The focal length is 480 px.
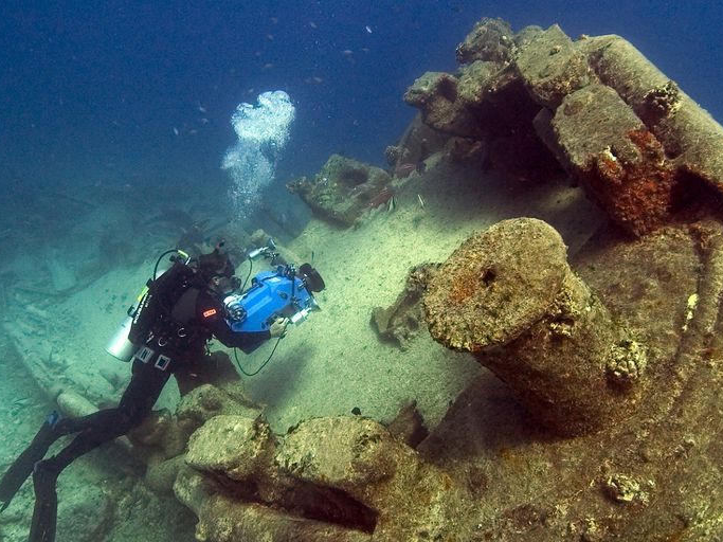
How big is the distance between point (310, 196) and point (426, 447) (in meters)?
8.42

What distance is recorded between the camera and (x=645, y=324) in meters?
2.80

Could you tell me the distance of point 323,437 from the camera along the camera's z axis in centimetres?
312

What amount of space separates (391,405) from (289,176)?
45346mm

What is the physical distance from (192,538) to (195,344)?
7.27 ft

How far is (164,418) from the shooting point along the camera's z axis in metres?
6.37

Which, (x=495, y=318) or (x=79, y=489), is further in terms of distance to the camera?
(x=79, y=489)

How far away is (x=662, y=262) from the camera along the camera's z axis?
3.10 meters

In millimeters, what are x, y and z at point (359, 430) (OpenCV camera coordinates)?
(0, 978, 3000)

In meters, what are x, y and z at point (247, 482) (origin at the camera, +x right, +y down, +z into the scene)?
(-0.91, 1.73, 4.14)

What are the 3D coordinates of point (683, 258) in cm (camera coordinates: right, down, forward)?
(219, -8, 302)

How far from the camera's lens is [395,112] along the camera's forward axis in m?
76.0

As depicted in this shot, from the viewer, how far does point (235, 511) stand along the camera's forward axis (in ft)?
13.0

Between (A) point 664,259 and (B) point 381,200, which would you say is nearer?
(A) point 664,259

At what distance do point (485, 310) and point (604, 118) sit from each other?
2.47 metres

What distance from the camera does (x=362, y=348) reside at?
594cm

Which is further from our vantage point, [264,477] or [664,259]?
[264,477]

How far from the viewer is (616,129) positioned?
11.2 ft

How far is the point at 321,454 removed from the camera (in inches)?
119

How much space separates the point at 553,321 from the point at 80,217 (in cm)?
2707

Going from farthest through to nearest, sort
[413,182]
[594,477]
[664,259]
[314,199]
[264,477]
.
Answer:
[314,199] → [413,182] → [264,477] → [664,259] → [594,477]

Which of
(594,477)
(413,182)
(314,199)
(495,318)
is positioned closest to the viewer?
(495,318)

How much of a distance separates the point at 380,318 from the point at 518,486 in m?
3.47
